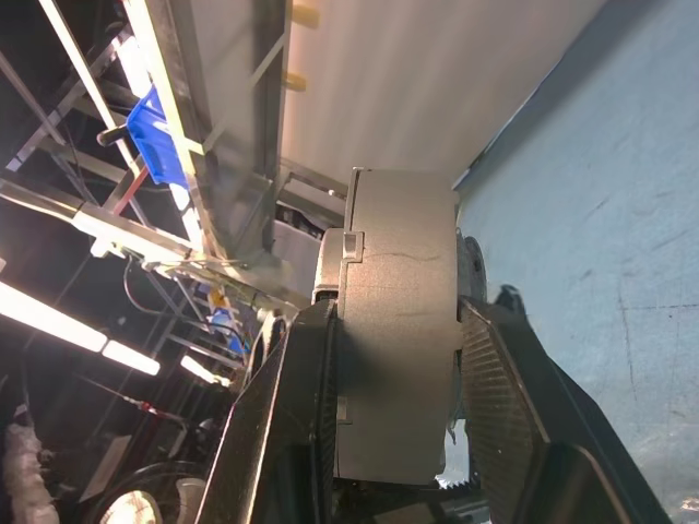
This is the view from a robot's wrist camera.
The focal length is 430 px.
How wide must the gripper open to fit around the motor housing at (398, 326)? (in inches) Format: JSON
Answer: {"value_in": 1.0}
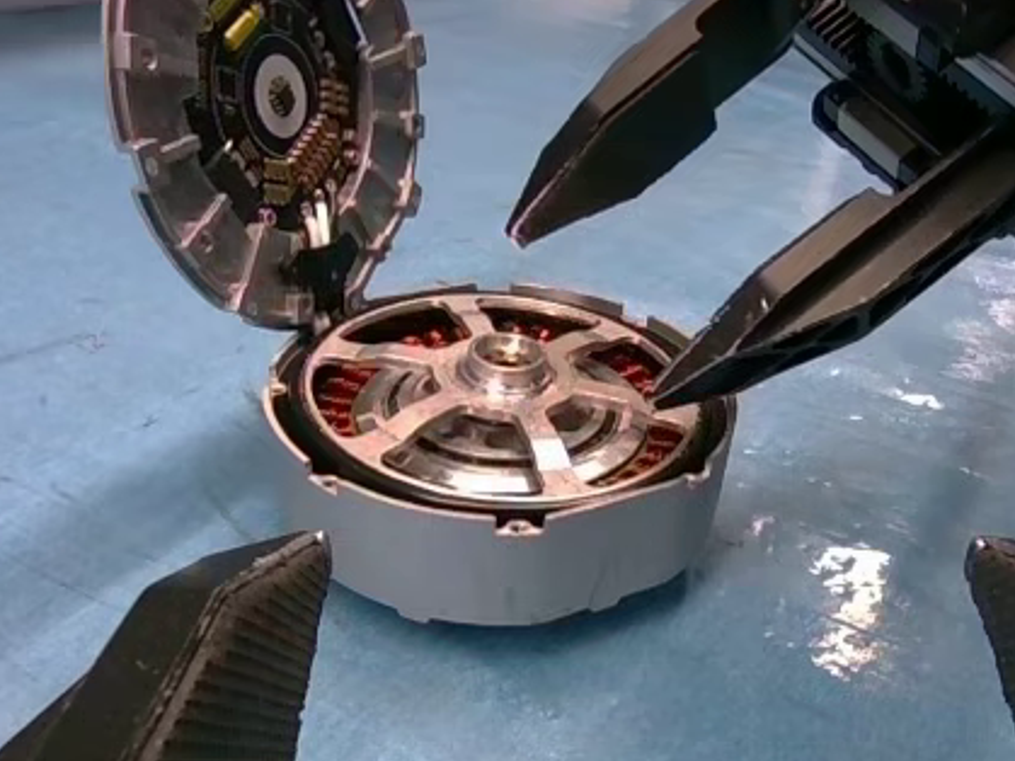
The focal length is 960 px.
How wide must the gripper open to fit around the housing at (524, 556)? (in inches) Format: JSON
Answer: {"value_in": 3.1}
